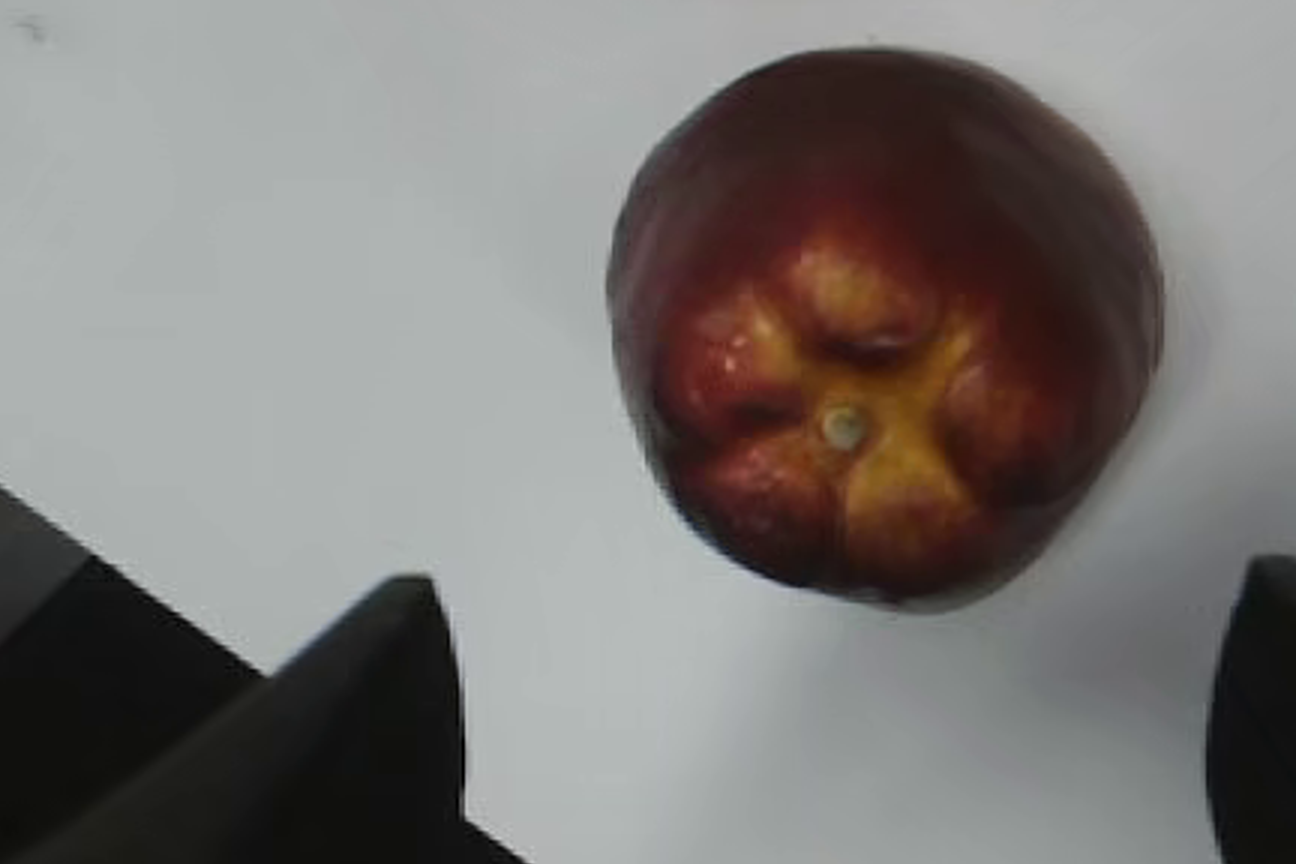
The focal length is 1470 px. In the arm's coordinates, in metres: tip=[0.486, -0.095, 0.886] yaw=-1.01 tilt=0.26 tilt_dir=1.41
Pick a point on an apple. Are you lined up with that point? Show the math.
Apple: pixel (886, 274)
Spot straight below the gripper: (898, 543)
Error right in the image ≈ -0.003 m
Error up in the image ≈ 0.028 m
Image right, in the arm's axes = (cos(yaw), sin(yaw)) = (cos(-1.01), sin(-1.01)) = (0.532, -0.847)
Image up, in the arm's axes = (-sin(yaw), cos(yaw)) = (0.847, 0.532)
Move = error right × image right + error up × image up = -0.003 × (0.532, -0.847) + 0.028 × (0.847, 0.532) = (0.022, 0.017) m
Goal = tip + move = (0.486, -0.095) + (0.022, 0.017) = (0.508, -0.078) m
Distance to move = √(0.022² + 0.017²) = 0.028 m
Lined up (within 0.02 m)? 0.028 ≥ 0.02, so no
